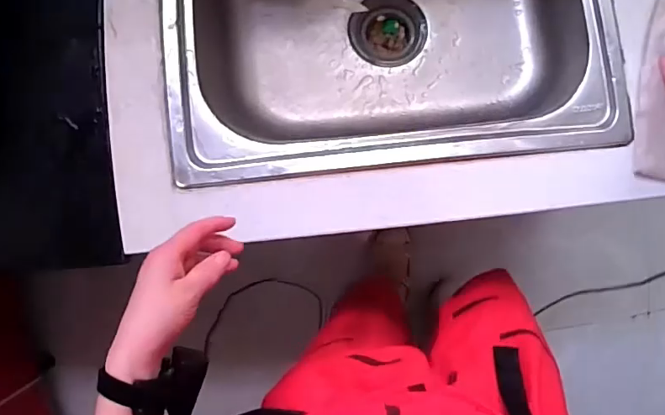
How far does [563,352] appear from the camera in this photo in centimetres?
128.1

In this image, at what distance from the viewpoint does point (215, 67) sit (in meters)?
0.620

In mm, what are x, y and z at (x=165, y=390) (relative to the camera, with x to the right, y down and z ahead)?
(-142, 156, 406)

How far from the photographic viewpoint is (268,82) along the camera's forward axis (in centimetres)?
69.3

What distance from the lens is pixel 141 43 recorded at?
556mm

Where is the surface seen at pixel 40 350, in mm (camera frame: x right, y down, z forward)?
(-923, 449, 1401)

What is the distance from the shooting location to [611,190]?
52.6cm

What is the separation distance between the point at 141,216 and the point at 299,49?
1.034 feet

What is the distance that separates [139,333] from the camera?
1.262ft

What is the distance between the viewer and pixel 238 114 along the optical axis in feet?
2.108

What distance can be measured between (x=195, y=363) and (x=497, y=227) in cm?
98.6

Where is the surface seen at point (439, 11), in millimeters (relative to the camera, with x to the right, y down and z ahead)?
(149, -275, 678)

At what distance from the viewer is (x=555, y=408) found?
51.8 centimetres

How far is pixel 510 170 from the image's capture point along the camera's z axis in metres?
0.533
